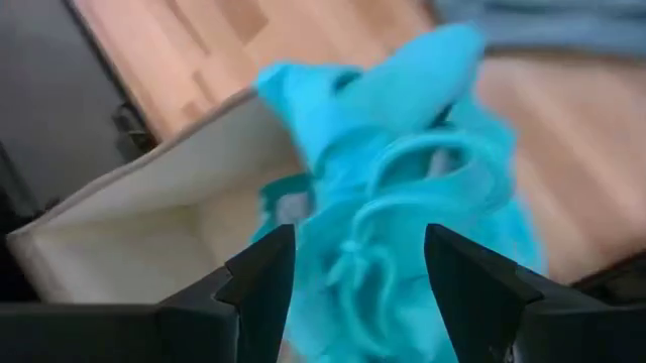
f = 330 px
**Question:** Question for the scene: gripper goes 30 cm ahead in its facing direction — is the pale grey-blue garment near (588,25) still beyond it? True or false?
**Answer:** False

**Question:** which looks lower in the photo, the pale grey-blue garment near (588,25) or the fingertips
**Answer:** The fingertips

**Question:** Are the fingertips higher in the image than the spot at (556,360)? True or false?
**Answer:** True

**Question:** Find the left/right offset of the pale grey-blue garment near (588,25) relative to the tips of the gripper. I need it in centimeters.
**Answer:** Right: 21.8 cm

